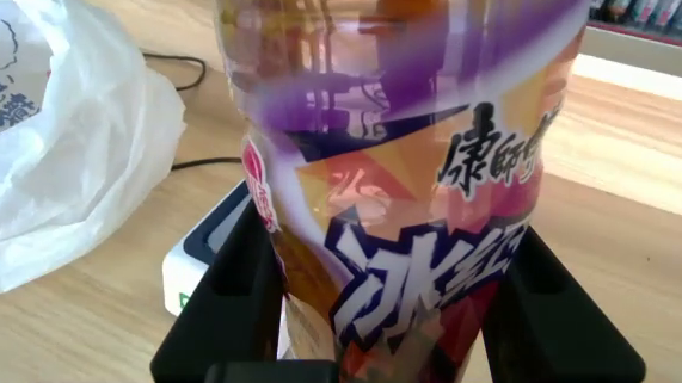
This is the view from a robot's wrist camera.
Operator: Depth to the tea bottle located at column 413, row 181, please.
Robot: 0.062m
Operator: depth from camera for the spot at column 628, row 292
Robot: 0.349m
Operator: Please compare the spot at column 436, row 353 and the spot at column 659, row 372 and say which is nearer to the camera.
Robot: the spot at column 436, row 353
Operator: Depth of the spot at column 57, row 275 from the viewer?
Robot: 0.300m
Operator: Is the spot at column 461, row 320 nearer the camera than the spot at column 601, row 190, or is it the reverse?
Robot: the spot at column 461, row 320
